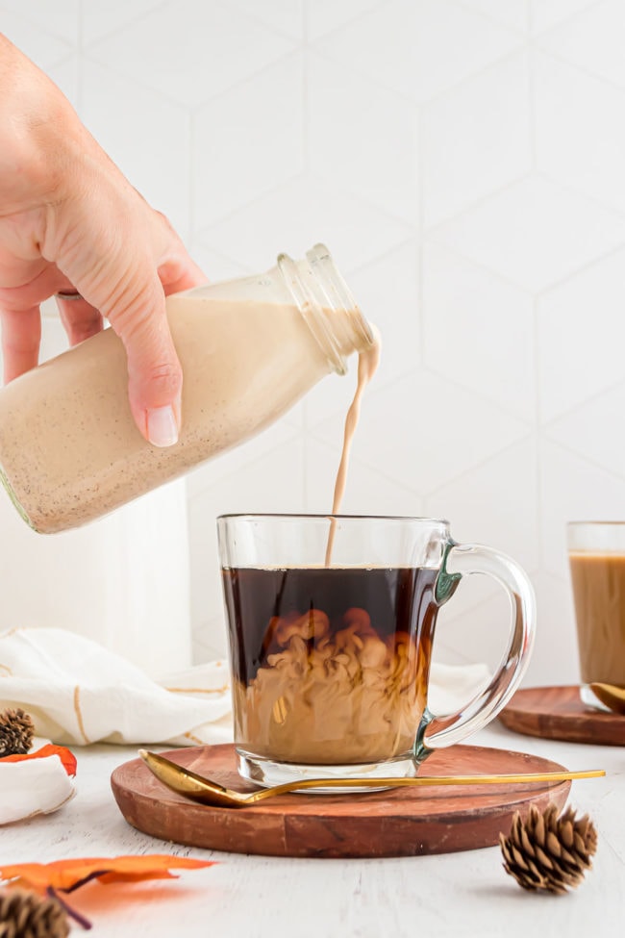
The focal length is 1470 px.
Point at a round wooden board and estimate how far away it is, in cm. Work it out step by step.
Position in the image: (337, 814)
Edge pixels: (122, 810), (561, 806)
Span in the image = √((561 - 122)² + (810 - 806)²) = 439 px
Real span ≈ 15.2 cm
Depth = focal length · real span / span in the image = 1470 · 15.2 / 439 = 50.9 cm
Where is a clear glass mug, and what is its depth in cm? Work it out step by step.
Position in the image: (350, 642)
Edge pixels: (232, 685), (526, 575)
Span in the image = √((526 - 232)² + (685 - 575)²) = 314 px
Real span ≈ 11.9 cm
Depth = focal length · real span / span in the image = 1470 · 11.9 / 314 = 55.7 cm
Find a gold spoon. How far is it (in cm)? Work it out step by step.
Position in the image: (346, 784)
Edge pixels: (165, 784), (604, 773)
Span in the image = √((604 - 165)² + (784 - 773)²) = 439 px
Real span ≈ 15.6 cm
Depth = focal length · real span / span in the image = 1470 · 15.6 / 439 = 52.2 cm
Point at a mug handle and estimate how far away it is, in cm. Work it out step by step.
Position in the image: (511, 659)
Edge pixels: (464, 738), (499, 551)
Span in the image = √((499 - 464)² + (738 - 551)²) = 190 px
Real span ≈ 7.3 cm
Depth = focal length · real span / span in the image = 1470 · 7.3 / 190 = 56.5 cm
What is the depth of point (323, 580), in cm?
54.8
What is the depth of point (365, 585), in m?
0.552
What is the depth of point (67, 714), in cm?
68.9
